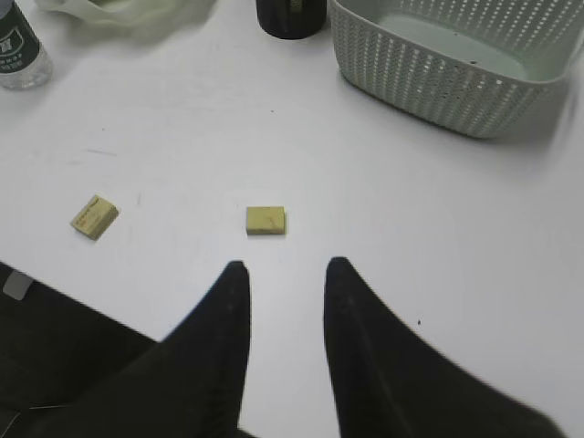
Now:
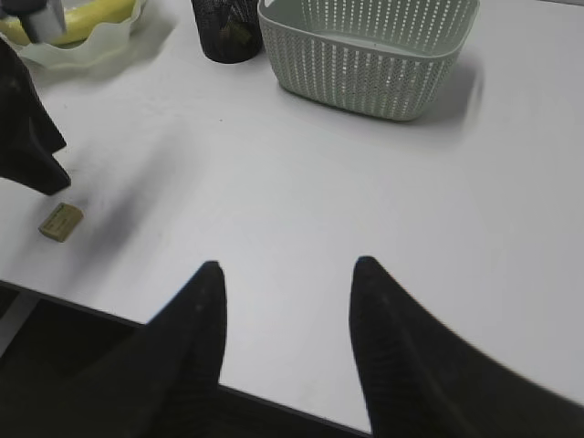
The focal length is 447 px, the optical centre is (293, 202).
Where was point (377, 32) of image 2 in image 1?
[460, 20]
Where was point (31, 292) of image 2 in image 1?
[59, 290]
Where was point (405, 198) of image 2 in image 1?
[471, 236]
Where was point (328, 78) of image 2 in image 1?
[401, 82]
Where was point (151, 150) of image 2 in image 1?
[193, 139]
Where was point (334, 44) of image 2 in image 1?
[418, 49]
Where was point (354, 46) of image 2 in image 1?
[442, 55]
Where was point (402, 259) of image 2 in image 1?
[460, 311]
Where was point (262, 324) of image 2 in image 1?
[299, 366]
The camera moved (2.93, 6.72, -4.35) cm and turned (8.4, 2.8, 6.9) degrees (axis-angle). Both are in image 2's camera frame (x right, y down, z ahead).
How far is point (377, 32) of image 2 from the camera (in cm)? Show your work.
Match in image 1: (460, 20)
Lens distortion: small
With the camera's turn undone = (460, 20) rotated by (-8.4, -2.8, -6.9) degrees = (410, 79)
Parallax in y = 79 − 32 = 47 px
Pixels from centre = 79 − 202 = -123 px
Depth = (focal length × move down − pixels from centre × move ahead) / parallax = (447 × 6.72 − (-123) × (-4.35)) / 47 = (3003.84 − 535.05) / 47 = 2468.79 / 47 = 52.5 cm
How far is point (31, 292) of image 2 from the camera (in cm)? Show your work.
Match in image 1: (59, 290)
Lens distortion: small
With the camera's turn undone = (59, 290) rotated by (-8.4, -2.8, -6.9) degrees = (36, 396)
Parallax in y = 396 − 292 = 104 px
Pixels from centre = 396 − 202 = 194 px
Depth = (focal length × move down − pixels from centre × move ahead) / parallax = (447 × 6.72 − 194 × (-4.35)) / 104 = (3003.84 − (-843.9)) / 104 = 3847.74 / 104 = 37.0 cm
